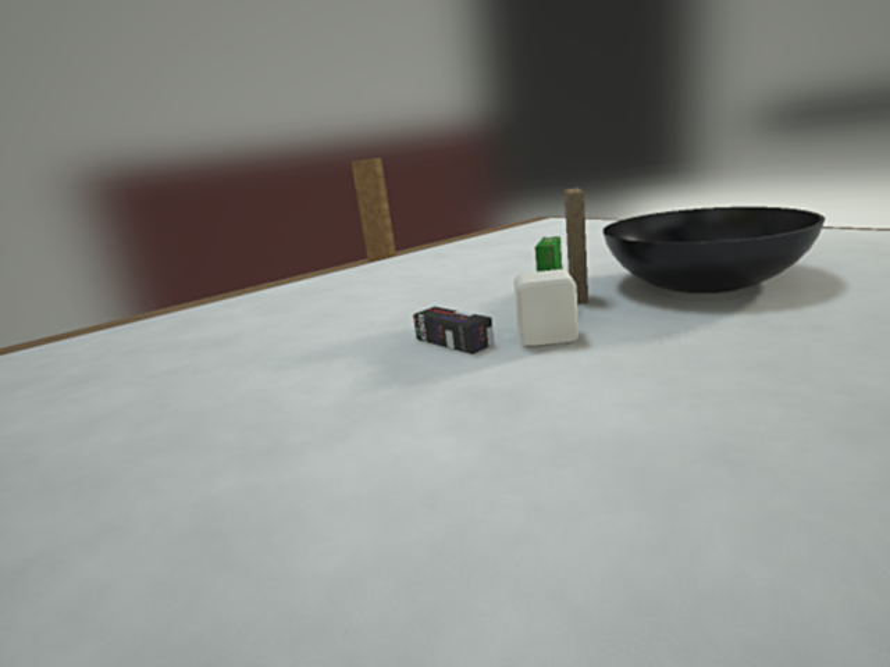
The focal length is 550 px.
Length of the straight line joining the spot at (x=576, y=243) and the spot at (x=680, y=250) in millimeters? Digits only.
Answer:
74
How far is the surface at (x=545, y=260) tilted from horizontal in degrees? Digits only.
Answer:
90
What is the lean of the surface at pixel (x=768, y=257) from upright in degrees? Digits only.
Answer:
27
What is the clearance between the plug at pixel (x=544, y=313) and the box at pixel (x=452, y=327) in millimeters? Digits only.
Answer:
17
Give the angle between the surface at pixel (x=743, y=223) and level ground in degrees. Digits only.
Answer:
66
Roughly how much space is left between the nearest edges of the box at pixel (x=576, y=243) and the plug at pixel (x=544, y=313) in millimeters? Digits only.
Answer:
44
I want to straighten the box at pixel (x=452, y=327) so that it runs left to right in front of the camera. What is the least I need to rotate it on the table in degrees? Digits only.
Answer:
48
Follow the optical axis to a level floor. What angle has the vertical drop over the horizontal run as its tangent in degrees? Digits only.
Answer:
19
